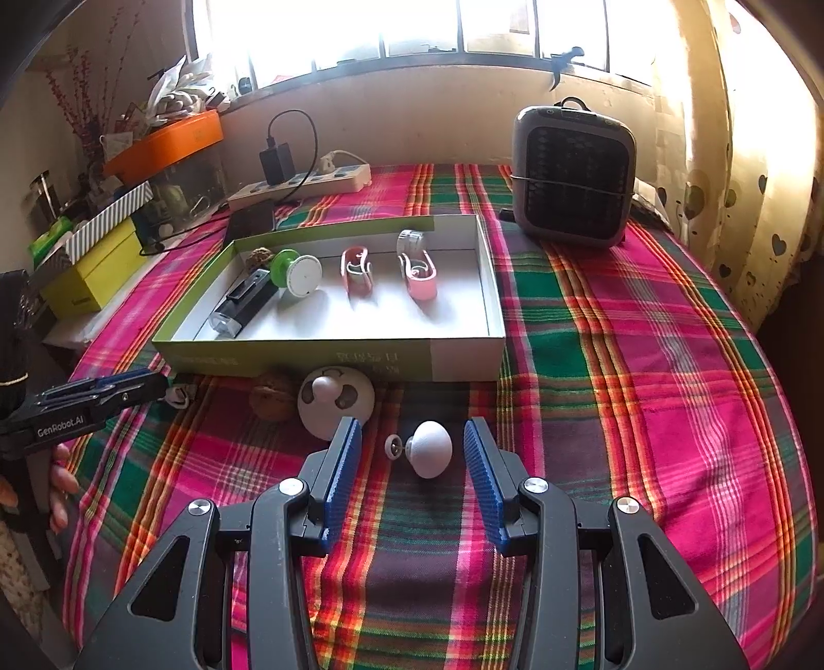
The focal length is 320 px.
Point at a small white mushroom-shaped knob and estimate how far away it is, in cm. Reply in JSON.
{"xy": [430, 449], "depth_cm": 12.8}
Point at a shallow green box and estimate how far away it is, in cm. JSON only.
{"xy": [330, 358], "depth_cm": 16.8}
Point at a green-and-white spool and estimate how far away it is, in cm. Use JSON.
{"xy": [296, 271], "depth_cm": 22.8}
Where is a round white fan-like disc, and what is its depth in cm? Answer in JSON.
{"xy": [335, 400], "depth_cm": 15.3}
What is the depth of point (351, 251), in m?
0.26
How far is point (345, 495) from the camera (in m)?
0.09
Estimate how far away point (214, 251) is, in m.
0.35
